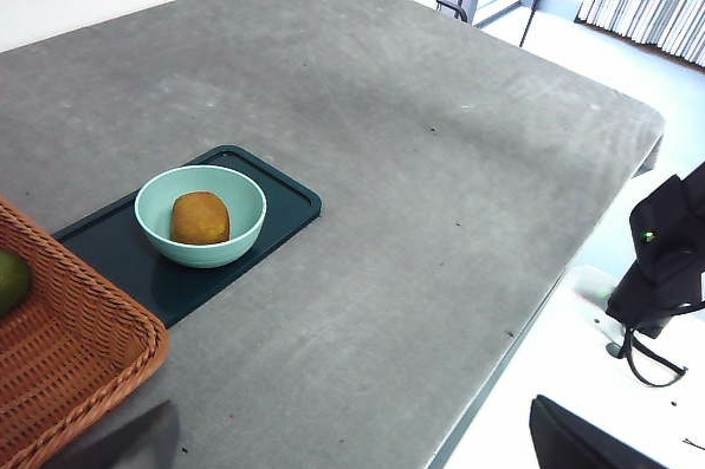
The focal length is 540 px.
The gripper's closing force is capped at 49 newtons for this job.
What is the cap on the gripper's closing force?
The closing force is capped at 49 newtons.

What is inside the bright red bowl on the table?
The bowl is light teal, not red.

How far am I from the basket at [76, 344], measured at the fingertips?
40.4 centimeters.

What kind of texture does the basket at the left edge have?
A woven, wicker-like texture

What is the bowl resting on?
A dark rectangular tray

